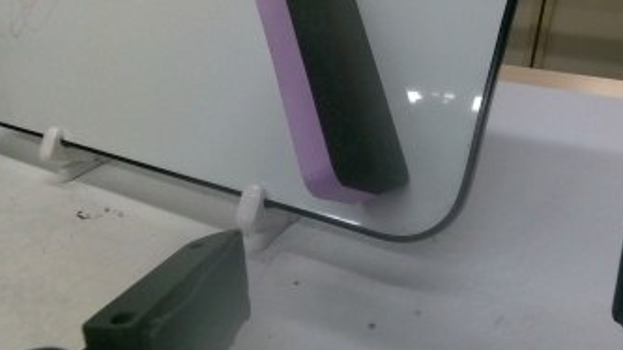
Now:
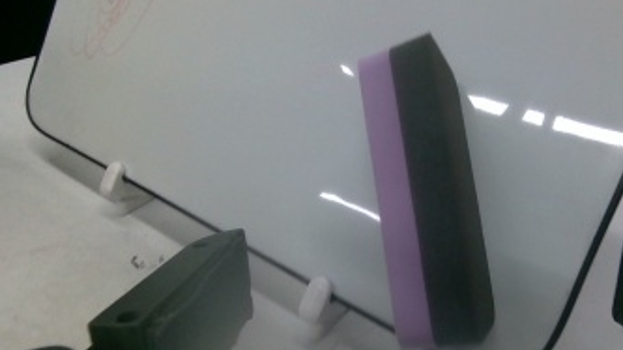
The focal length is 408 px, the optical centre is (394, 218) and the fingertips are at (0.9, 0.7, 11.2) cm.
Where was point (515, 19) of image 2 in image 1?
out of view
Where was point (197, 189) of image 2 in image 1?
[133, 135]
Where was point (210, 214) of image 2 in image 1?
[149, 157]
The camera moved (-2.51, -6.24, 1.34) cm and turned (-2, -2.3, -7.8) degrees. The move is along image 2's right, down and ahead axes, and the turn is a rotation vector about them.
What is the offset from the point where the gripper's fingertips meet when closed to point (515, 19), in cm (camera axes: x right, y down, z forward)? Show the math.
In image 1: out of view, so can't triangulate
Estimated depth ≈ 17.4 cm
Right of the camera = (x - centre x) × depth / focal length = (515 - 394) × 17.4 / 408 = 5.2 cm
Down from the camera = (y - centre y) × depth / focal length = (19 - 218) × 17.4 / 408 = -8.5 cm
Offset = (right, down, depth) - fingertips = (5.2, -8.5, 17.4) - (0.9, 0.7, 11.2) = (4.3, -9.2, 6.2) cm
Between the fingers? no
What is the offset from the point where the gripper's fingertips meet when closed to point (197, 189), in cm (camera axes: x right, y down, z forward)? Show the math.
In image 1: (133, 135)
Lens distortion: small
Without the rotation = (133, 135) rotated by (2, 2.3, 7.8) degrees = (168, 89)
Parallax in y = 89 - 189 = -100 px
Pixels from centre = 89 - 218 = -129 px
Depth = (focal length × move down - pixels from centre × move ahead) / parallax = (408 × (-6.24) - (-129) × 1.34) / (-100) = (-2545.92 - (-172.86)) / (-100) = -2373.06 / (-100) = 23.7 cm
Right of the camera = (x - centre x) × depth / focal length = (197 - 394) × 23.7 / 408 = -11.4 cm
Down from the camera = (y - centre y) × depth / focal length = (189 - 218) × 23.7 / 408 = -1.7 cm
Offset = (right, down, depth) - fingertips = (-11.4, -1.7, 23.7) - (0.9, 0.7, 11.2) = (-12.3, -2.4, 12.5) cm
Between the fingers? no
